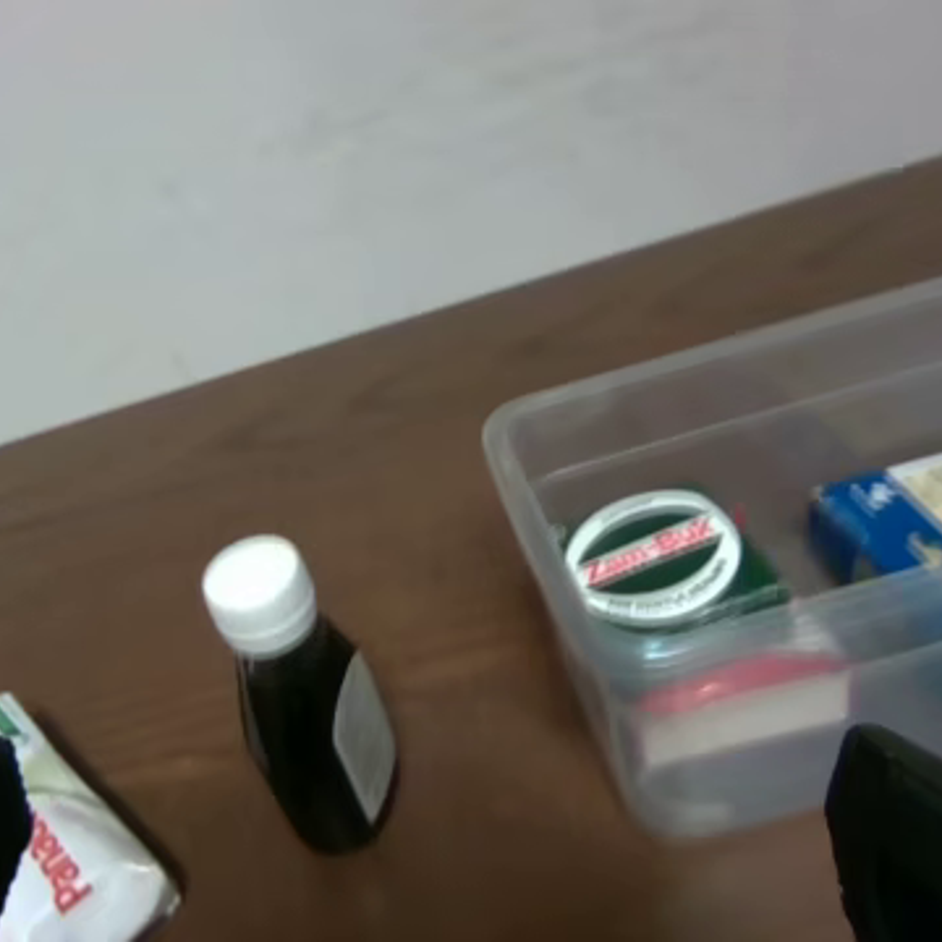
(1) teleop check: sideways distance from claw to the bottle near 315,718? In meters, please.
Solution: I'd say 0.027 meters to the left.
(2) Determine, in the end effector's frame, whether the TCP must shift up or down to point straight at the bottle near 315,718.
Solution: In the gripper's own frame, the vertical direction toward the bottle near 315,718 is down.
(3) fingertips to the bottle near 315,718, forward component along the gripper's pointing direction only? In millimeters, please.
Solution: Still 128 millimeters.
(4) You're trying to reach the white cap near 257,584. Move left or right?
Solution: Left, no doubt.
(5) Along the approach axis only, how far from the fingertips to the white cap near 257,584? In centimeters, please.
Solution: 13.2 centimeters forward.
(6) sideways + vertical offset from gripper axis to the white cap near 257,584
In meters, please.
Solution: It's 0.042 meters to the left and 0.063 meters down in the gripper's frame.
